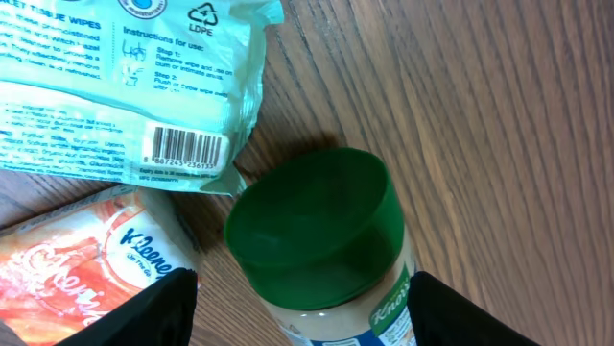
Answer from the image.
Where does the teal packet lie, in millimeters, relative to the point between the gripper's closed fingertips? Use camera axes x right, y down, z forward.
-55, -66, 4
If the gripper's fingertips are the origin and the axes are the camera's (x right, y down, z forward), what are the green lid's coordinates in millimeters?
4, -15, 11
